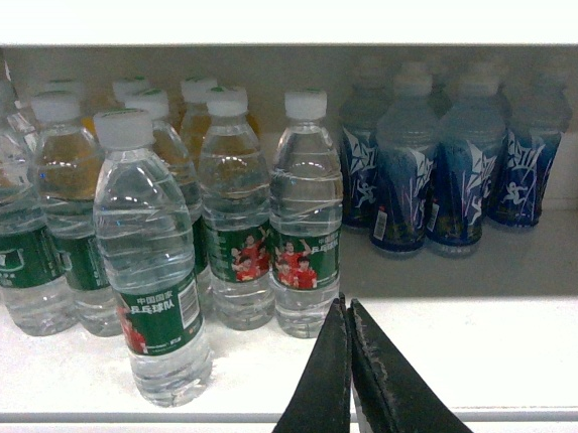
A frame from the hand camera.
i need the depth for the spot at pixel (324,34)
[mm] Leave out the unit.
172
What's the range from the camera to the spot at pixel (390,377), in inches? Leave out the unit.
2.8
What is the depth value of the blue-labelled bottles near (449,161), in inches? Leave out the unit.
17.6
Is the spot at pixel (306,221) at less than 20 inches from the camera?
yes
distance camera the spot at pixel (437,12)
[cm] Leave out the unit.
16.7
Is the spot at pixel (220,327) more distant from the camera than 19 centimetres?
yes
